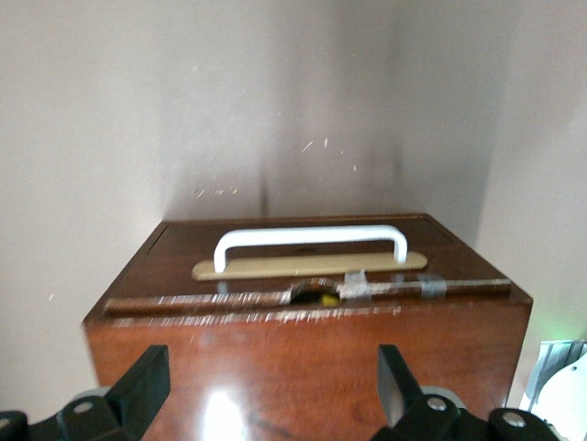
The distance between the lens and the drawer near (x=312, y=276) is 29.3cm.
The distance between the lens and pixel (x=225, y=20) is 36.8cm.
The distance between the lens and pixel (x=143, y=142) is 40.6cm.
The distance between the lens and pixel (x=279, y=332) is 26.4cm.
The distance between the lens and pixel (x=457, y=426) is 9.7cm.
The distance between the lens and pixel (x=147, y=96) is 38.8cm.
